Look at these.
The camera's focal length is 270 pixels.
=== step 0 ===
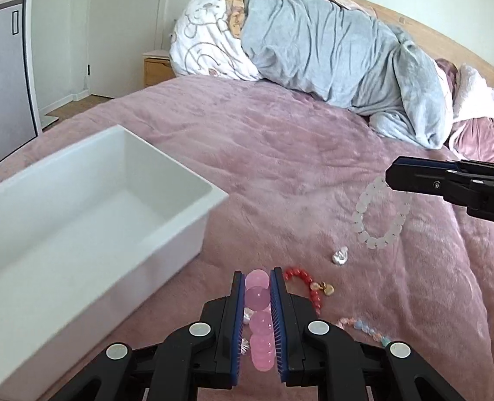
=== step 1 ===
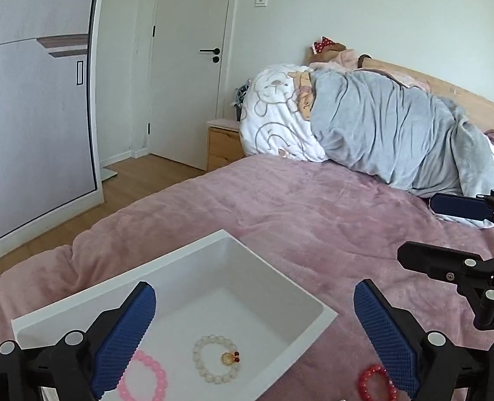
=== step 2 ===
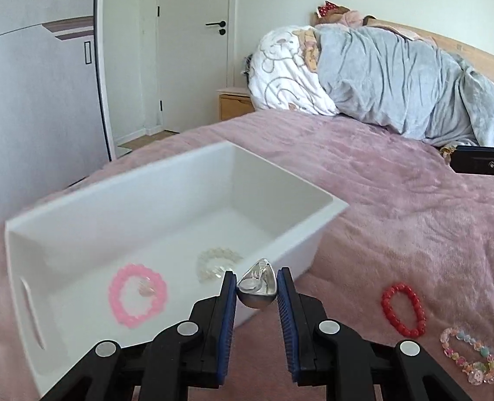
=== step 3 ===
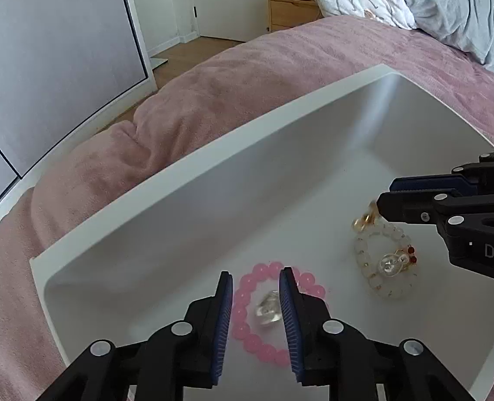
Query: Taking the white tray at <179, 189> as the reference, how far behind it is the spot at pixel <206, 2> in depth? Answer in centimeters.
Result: ~168.7 centimetres
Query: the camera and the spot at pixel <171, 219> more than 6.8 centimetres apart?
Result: yes
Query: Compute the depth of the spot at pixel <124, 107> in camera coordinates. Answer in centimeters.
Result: ~141.7 centimetres
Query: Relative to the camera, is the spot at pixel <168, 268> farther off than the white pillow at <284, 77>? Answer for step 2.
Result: no
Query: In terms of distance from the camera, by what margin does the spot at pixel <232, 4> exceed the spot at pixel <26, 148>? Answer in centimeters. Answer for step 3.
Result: ~68.7 centimetres
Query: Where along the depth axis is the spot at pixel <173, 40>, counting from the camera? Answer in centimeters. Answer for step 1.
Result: ~196.5 centimetres
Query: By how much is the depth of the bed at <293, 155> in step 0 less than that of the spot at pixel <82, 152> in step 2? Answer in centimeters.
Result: 83.5 centimetres
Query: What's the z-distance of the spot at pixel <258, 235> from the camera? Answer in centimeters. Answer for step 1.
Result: ~57.0 centimetres
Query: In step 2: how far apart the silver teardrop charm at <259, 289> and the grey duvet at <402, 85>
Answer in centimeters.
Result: ~104.0 centimetres
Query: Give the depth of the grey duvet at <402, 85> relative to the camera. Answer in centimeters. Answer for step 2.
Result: ~82.7 centimetres
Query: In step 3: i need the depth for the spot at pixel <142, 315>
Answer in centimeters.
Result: ~17.1 centimetres
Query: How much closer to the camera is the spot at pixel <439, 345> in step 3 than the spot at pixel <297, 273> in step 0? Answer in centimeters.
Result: 17.6 centimetres
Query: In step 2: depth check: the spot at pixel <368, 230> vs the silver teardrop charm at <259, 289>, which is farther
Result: the spot at pixel <368, 230>
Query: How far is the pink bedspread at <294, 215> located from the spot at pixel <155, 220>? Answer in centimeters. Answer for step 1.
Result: ~33.3 centimetres
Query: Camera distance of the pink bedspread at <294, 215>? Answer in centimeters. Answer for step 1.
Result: ~65.2 centimetres
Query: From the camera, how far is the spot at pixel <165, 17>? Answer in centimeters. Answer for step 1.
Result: ~189.8 centimetres
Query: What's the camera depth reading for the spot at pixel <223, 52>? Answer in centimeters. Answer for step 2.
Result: ~187.4 centimetres
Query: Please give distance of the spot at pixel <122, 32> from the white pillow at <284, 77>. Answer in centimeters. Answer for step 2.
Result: ~181.2 centimetres
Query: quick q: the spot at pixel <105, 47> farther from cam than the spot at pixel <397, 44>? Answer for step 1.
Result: yes
